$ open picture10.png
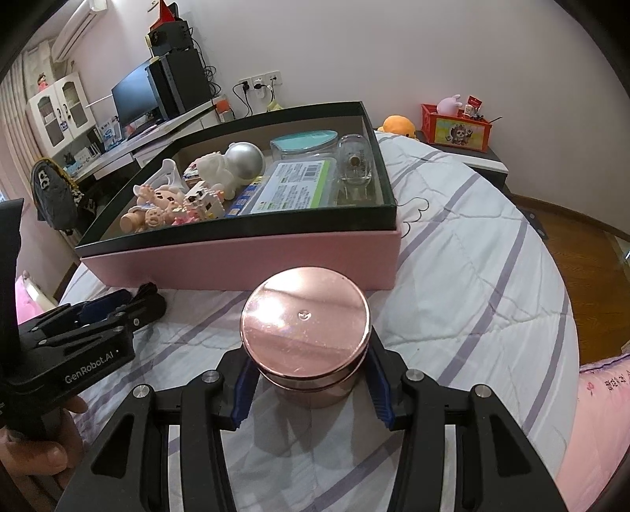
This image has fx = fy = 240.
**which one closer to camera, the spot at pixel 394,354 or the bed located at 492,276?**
the spot at pixel 394,354

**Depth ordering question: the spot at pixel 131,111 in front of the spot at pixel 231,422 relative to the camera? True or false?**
false

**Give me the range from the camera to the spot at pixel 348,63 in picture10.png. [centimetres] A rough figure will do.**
87 cm

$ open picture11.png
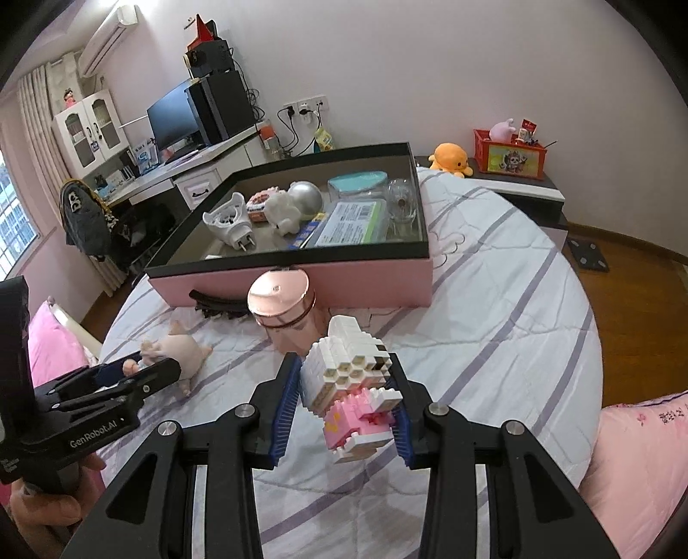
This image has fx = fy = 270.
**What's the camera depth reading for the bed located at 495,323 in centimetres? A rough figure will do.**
17 cm

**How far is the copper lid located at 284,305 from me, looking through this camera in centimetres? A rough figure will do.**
16 cm

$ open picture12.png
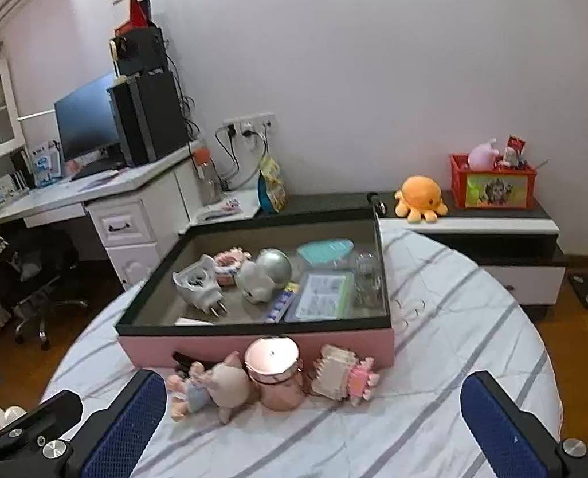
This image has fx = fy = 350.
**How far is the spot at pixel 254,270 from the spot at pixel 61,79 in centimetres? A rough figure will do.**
207 cm

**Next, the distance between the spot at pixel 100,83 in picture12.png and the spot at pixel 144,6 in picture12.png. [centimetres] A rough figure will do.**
44 cm

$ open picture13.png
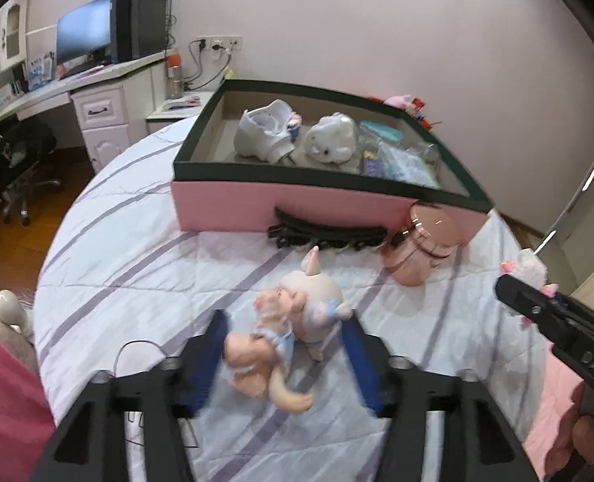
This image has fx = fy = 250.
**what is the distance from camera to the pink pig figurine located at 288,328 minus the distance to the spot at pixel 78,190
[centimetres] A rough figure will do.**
-101 cm

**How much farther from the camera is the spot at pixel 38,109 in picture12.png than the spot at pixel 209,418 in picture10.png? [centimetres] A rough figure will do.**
169 cm

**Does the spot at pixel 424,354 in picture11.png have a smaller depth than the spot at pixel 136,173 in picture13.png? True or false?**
true

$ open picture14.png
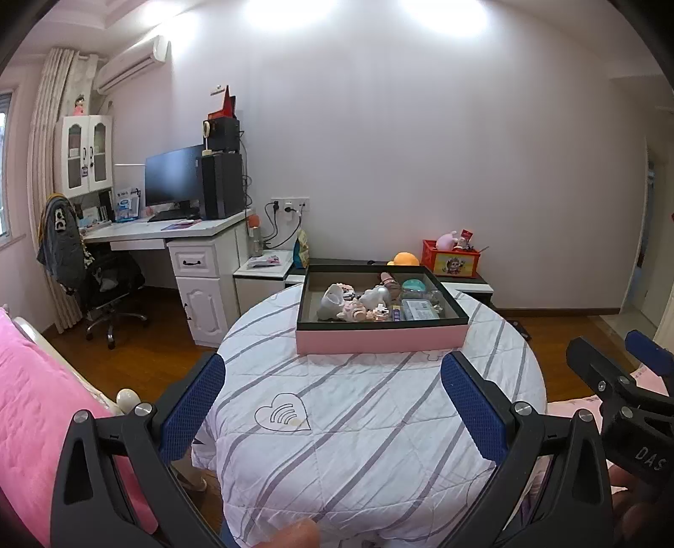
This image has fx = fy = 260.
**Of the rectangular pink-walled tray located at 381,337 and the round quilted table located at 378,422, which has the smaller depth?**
the round quilted table

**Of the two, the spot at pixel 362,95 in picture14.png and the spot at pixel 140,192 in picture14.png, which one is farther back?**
the spot at pixel 140,192 in picture14.png

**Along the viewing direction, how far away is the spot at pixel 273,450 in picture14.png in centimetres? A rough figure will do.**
23 cm

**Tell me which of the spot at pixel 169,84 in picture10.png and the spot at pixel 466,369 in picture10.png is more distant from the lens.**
the spot at pixel 169,84 in picture10.png

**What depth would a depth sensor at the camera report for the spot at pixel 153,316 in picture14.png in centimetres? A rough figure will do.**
163 cm

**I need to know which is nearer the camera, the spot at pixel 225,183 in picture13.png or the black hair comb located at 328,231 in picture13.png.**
the spot at pixel 225,183 in picture13.png

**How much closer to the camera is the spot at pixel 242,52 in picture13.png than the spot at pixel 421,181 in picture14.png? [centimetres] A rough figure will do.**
46 cm

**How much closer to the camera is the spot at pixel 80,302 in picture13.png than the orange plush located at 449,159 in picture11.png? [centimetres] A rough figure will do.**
80 cm

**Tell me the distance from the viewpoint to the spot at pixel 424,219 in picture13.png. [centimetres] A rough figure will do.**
16 cm

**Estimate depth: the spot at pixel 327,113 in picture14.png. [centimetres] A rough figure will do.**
136 cm

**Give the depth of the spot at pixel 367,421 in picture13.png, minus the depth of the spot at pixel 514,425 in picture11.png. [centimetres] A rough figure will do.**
4 cm

